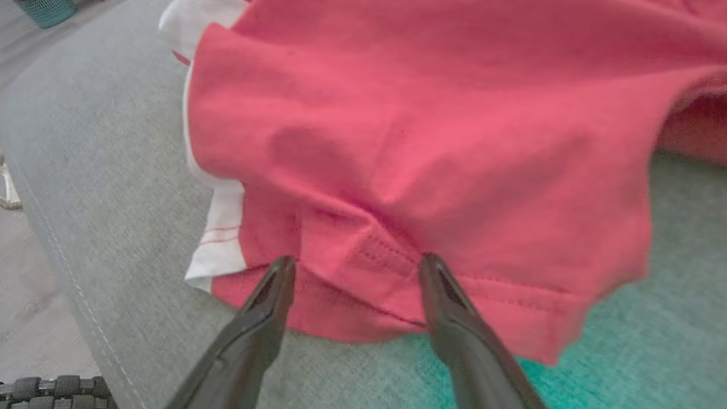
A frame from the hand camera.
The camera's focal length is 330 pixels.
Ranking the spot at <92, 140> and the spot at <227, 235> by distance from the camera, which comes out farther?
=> The spot at <92, 140>
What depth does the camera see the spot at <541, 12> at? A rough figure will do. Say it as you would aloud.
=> Eleven centimetres
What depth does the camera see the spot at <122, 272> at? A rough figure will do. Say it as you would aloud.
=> Fifteen centimetres
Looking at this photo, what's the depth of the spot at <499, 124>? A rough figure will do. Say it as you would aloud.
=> Ten centimetres
